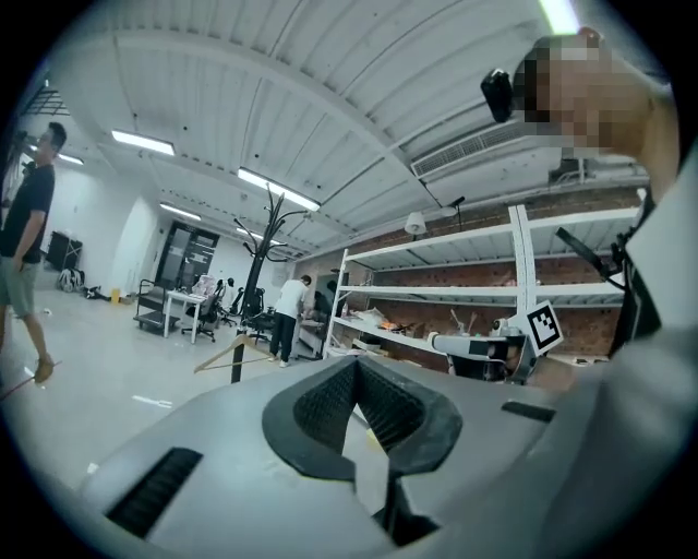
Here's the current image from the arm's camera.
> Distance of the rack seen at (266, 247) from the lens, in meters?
0.789 meters or so.
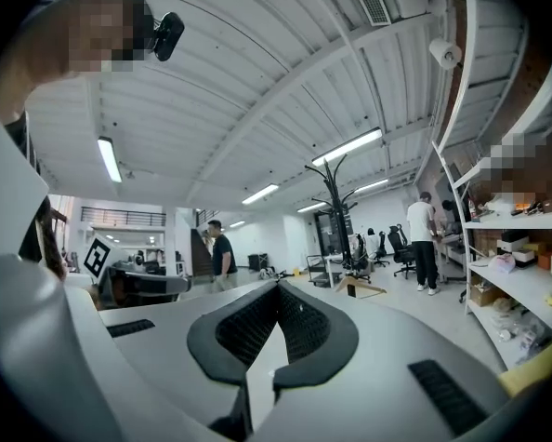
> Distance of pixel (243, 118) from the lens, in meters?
1.564 meters or so.
